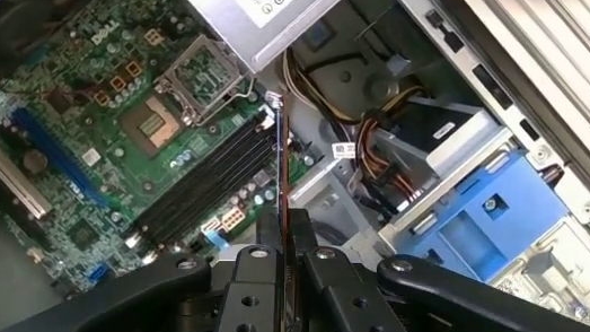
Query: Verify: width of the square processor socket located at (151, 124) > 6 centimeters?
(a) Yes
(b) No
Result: (b) No
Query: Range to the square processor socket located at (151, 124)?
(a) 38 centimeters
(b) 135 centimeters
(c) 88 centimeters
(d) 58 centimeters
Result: (a) 38 centimeters
